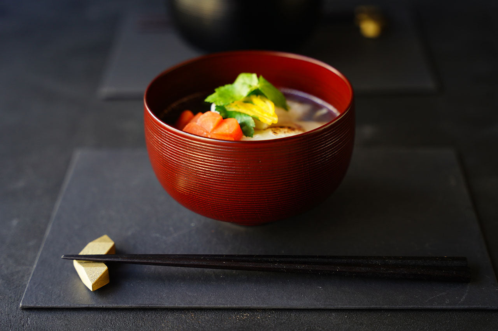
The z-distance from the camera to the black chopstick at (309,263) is 447 mm.
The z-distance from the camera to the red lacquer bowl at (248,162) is 421 mm.
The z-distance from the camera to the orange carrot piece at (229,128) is 448 mm.
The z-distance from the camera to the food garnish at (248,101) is 471 mm.
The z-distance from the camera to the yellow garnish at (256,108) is 465 mm.
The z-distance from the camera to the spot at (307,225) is 491 mm.
